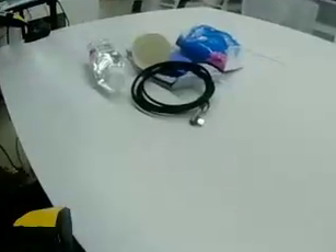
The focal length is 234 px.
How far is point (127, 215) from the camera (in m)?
0.188
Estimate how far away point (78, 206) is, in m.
0.184
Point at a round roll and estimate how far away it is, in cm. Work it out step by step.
Pixel: (152, 49)
Edges: (131, 55), (169, 43)
Span in the image = √((169 - 131)² + (55 - 43)²) = 40 px
Real span ≈ 7.0 cm
Depth = focal length · real span / span in the image = 234 · 7.0 / 40 = 41.0 cm
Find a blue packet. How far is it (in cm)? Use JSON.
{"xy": [208, 46], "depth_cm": 45.8}
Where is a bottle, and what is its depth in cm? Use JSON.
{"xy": [104, 65], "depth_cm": 34.9}
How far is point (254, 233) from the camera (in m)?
0.184
